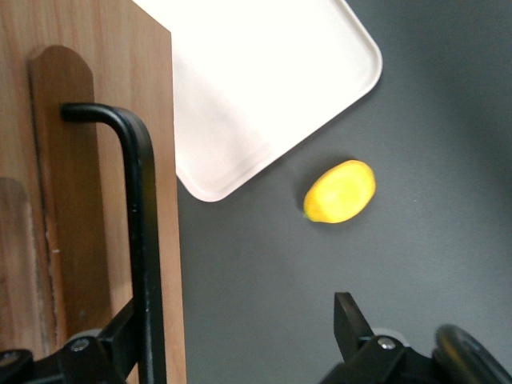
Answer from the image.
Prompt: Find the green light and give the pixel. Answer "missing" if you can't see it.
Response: missing

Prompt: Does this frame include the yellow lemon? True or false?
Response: true

